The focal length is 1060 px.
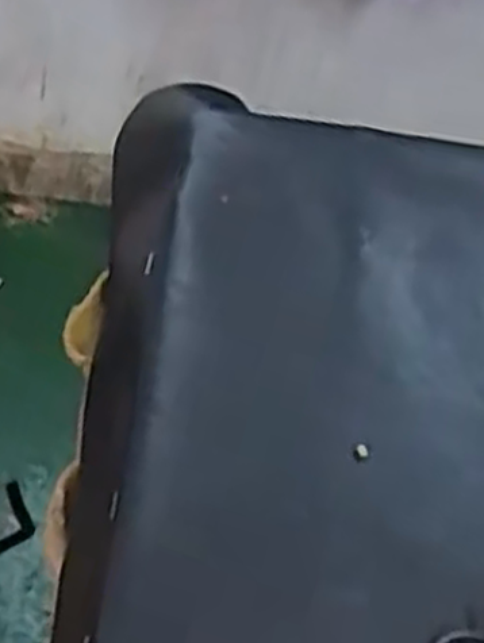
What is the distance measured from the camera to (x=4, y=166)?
4.877 feet

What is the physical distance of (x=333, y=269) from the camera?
1.332 ft

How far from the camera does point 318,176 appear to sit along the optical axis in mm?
434

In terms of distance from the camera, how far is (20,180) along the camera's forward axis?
59.05 inches

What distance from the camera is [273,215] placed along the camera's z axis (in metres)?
0.421

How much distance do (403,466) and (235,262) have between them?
104 mm

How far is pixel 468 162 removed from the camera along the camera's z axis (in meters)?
0.460

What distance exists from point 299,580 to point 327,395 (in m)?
0.072

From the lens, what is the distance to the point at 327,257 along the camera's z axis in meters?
0.408

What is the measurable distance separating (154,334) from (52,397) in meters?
0.878

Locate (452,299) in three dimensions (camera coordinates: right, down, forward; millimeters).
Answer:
(78, -8, 405)

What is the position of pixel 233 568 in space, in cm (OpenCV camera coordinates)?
(-0.3, 7.4, 32.1)

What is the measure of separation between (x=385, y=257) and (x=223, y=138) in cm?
9.2

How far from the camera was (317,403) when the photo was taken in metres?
0.366

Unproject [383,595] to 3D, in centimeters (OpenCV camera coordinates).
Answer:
(4.2, 8.1, 32.0)

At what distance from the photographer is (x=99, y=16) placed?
1372 mm

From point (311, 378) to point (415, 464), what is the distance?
0.151 ft

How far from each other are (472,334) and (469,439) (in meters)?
0.048
